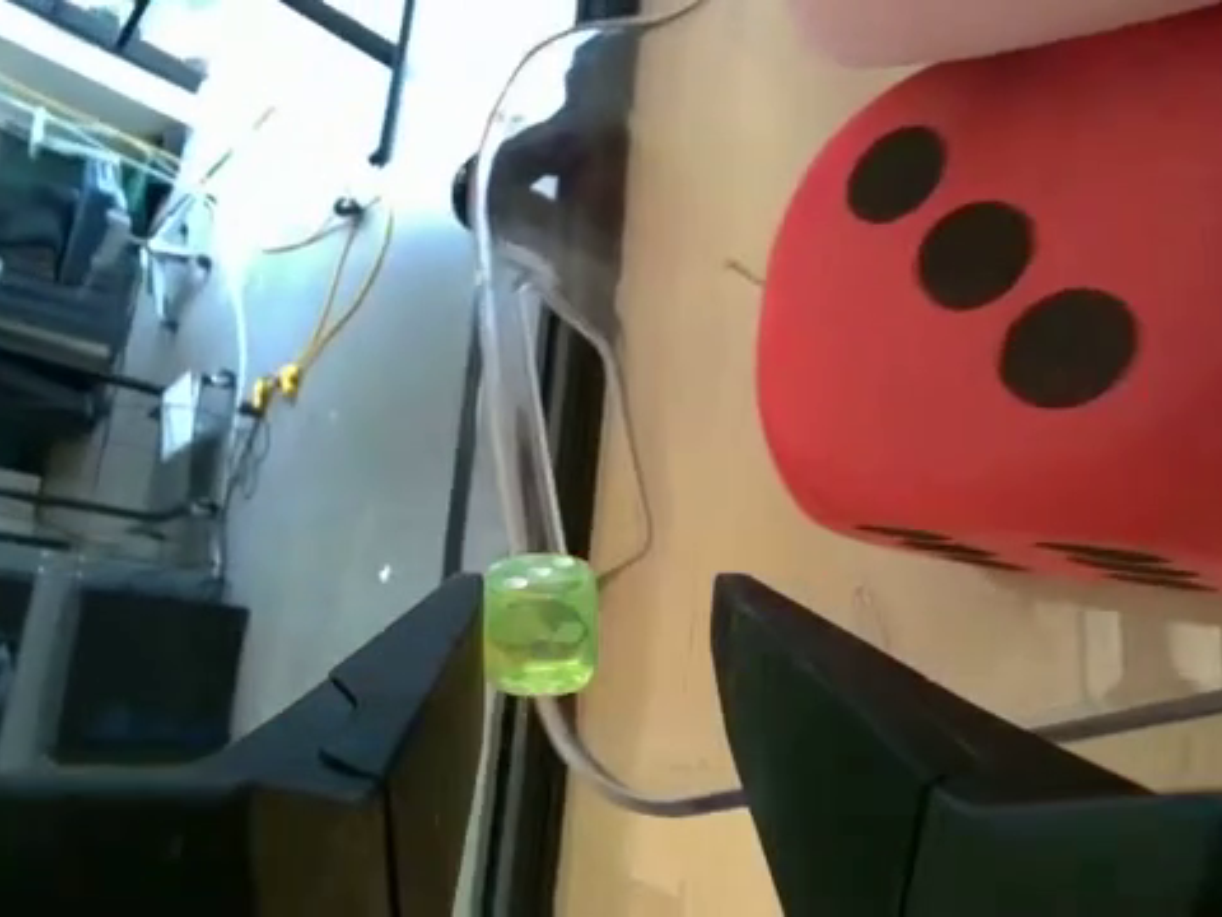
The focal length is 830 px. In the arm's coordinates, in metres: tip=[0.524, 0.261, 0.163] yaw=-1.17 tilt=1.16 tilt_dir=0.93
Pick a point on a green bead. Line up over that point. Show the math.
Green bead: at (540, 625)
Going straight down, the gripper lands at: (590, 609)
Error right in the picture ≈ -0.002 m
Error up in the picture ≈ -0.002 m
Picture right, in the arm's axes = (cos(yaw), sin(yaw)) = (cos(-1.17), sin(-1.17)) = (0.390, -0.921)
Picture up, in the arm's axes = (-sin(yaw), cos(yaw)) = (0.921, 0.390)
Move = error right × picture right + error up × picture up = -0.002 × (0.390, -0.921) + (-0.002) × (0.921, 0.390) = (-0.003, 0.001) m
New position = tip + move = (0.524, 0.261) + (-0.003, 0.001) = (0.521, 0.262) m
Length of the move = √((-0.003)² + 0.001²) = 0.003 m
Lined up already (within 0.02 m)? 0.003 < 0.02, so yes
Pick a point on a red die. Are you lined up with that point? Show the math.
Red die: at (1080, 332)
Going straight down, the gripper lands at: (590, 609)
Error right in the picture ≈ 0.058 m
Error up in the picture ≈ 0.033 m
Picture right, in the arm's axes = (cos(yaw), sin(yaw)) = (cos(-1.17), sin(-1.17)) = (0.390, -0.921)
Picture up, in the arm's axes = (-sin(yaw), cos(yaw)) = (0.921, 0.390)
Move = error right × picture right + error up × picture up = 0.058 × (0.390, -0.921) + 0.033 × (0.921, 0.390) = (0.053, -0.041) m
New position = tip + move = (0.524, 0.261) + (0.053, -0.041) = (0.577, 0.220) m
Length of the move = √(0.053² + (-0.041)²) = 0.067 m
Lined up (within 0.02 m)? 0.067 ≥ 0.02, so no
